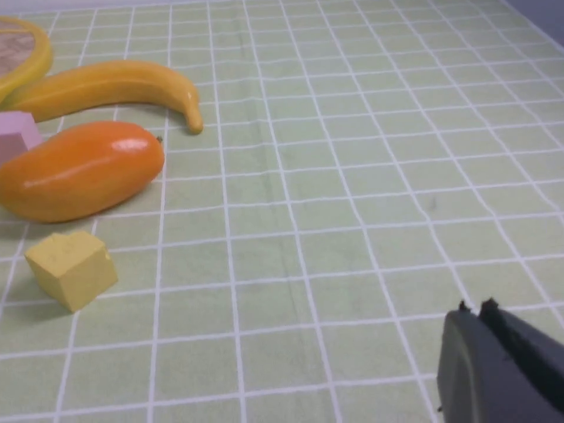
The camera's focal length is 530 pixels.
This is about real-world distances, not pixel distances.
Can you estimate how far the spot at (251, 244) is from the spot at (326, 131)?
Approx. 0.160 m

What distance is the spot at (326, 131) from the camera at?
Approx. 0.487 m

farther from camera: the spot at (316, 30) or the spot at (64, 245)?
The spot at (316, 30)

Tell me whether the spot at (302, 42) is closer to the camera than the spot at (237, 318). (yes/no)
No

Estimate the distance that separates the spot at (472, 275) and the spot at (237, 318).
Approx. 0.157 m

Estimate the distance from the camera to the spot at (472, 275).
Approx. 0.353 m

